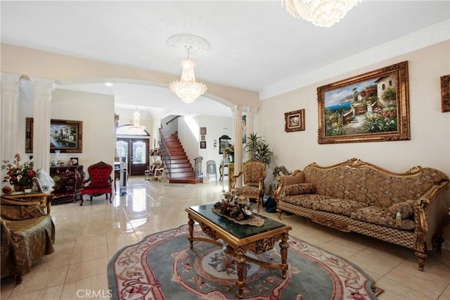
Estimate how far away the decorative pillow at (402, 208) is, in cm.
251.4
